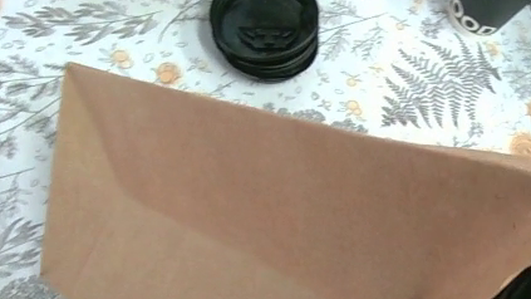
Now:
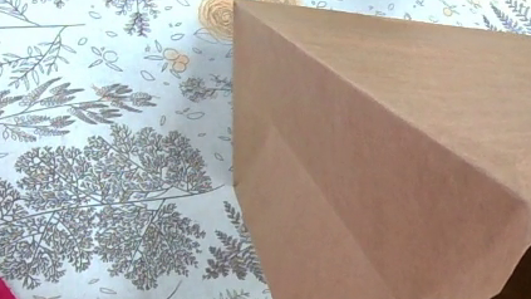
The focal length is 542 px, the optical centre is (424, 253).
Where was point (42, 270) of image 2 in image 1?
out of view
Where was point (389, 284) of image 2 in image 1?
moved
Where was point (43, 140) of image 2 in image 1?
[17, 273]
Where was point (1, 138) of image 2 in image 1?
out of view
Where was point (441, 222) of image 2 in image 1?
moved
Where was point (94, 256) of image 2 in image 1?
out of view
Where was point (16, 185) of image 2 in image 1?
out of view
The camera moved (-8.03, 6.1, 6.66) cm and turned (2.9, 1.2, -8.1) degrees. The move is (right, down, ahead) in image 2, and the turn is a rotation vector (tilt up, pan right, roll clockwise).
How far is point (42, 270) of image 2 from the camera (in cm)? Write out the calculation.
Match in image 1: out of view, so can't triangulate
Depth by eye ≈ 31.7 cm
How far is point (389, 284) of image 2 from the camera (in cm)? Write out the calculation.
Match in image 1: it moved, so can't triangulate
Depth by eye ≈ 13.3 cm
